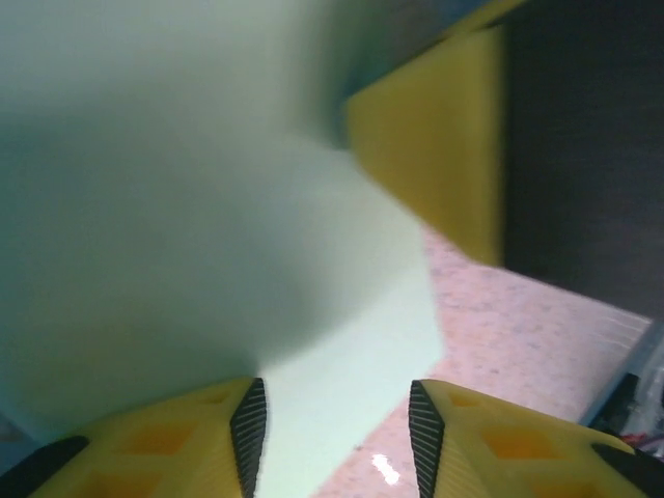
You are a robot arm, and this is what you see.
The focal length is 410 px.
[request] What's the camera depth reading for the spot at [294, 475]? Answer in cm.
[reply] 11.1
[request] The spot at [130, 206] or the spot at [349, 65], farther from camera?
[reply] spot at [349, 65]
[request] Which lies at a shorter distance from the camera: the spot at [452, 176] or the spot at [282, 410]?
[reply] spot at [452, 176]
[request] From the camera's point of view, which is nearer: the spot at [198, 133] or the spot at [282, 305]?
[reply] spot at [198, 133]
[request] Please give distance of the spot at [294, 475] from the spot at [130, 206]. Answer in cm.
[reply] 8.6
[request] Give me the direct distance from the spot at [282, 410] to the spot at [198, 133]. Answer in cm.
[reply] 6.9
